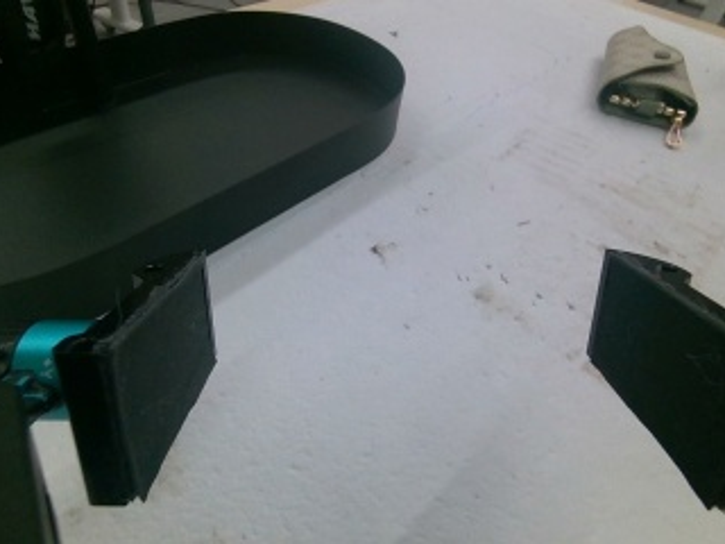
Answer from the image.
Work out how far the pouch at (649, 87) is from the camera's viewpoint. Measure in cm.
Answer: About 33.4 cm
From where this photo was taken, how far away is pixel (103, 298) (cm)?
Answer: About 18.1 cm
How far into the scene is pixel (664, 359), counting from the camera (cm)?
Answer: About 8.2 cm
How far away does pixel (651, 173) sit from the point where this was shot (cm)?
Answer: About 30.0 cm
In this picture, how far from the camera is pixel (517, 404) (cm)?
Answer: About 17.9 cm
